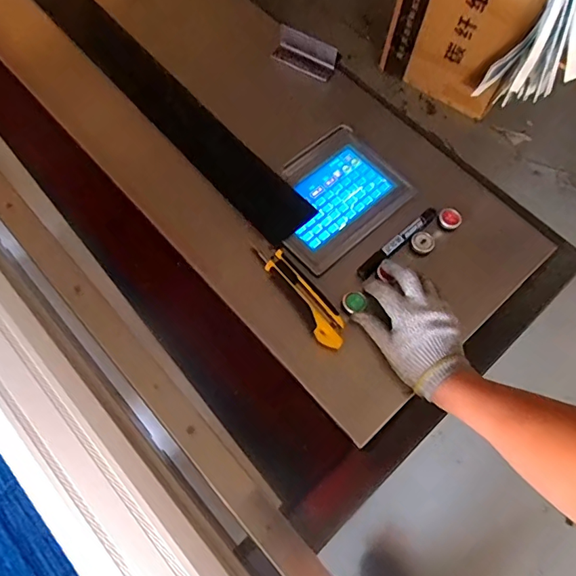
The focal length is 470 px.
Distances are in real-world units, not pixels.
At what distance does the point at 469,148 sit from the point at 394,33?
0.46 meters

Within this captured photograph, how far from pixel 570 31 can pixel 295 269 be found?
110.1 centimetres

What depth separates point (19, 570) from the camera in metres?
0.45

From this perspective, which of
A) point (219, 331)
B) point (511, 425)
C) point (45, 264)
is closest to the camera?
point (511, 425)

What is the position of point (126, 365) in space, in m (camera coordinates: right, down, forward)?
(-0.146, 0.070, 0.427)

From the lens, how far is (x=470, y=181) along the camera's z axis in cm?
64.1

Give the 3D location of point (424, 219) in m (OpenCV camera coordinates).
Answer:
(0.174, -0.088, 0.602)

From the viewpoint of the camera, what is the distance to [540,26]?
120.5 cm

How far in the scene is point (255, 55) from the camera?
31.17 inches

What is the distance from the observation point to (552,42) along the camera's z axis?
3.944 ft

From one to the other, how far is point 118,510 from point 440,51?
5.057 feet

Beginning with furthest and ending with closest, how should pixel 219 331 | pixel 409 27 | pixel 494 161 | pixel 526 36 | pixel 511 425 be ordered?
pixel 494 161, pixel 409 27, pixel 526 36, pixel 219 331, pixel 511 425

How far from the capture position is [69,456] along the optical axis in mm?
373

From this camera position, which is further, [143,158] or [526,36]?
[526,36]

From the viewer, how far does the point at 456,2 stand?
1.34m

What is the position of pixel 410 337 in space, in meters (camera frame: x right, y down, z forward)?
(0.129, 0.052, 0.497)

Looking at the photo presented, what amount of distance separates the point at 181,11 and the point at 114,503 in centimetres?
78.8

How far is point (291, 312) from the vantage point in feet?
1.83

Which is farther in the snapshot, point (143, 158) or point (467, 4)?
point (467, 4)

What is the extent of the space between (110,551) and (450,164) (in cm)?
58.8

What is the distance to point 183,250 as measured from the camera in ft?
1.89

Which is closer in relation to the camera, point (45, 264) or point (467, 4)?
point (45, 264)

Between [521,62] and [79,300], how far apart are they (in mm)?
1394
